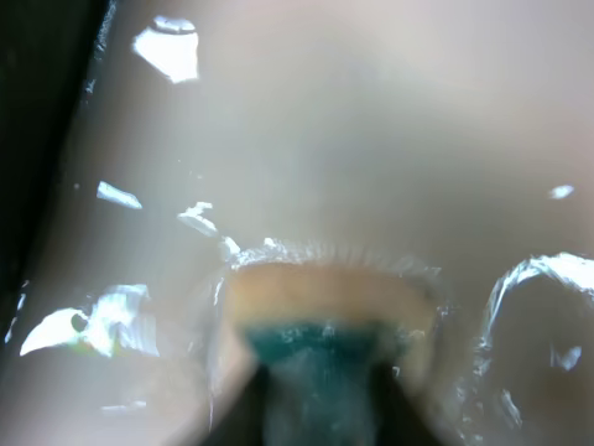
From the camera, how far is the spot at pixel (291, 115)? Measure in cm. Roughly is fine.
It's 10 cm away.
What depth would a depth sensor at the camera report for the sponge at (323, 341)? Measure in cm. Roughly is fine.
It's about 10 cm away.
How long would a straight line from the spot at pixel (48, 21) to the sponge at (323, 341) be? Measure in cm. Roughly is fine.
Looks like 9 cm.
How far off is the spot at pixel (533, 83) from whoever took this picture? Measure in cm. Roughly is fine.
Maybe 10 cm.
